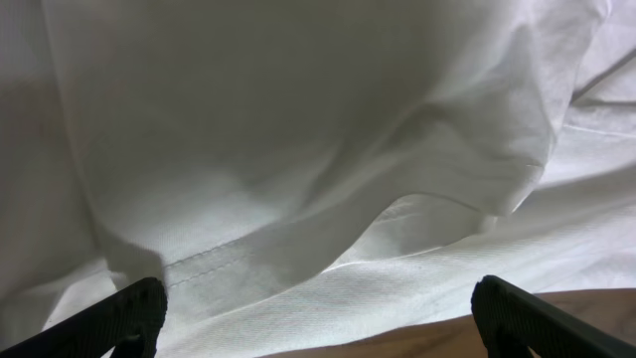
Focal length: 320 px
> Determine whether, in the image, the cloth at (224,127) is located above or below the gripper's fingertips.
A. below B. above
B
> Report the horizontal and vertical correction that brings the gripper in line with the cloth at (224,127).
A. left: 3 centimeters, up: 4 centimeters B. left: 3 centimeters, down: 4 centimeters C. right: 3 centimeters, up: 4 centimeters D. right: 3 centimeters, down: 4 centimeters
A
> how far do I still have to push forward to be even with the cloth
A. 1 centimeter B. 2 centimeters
B
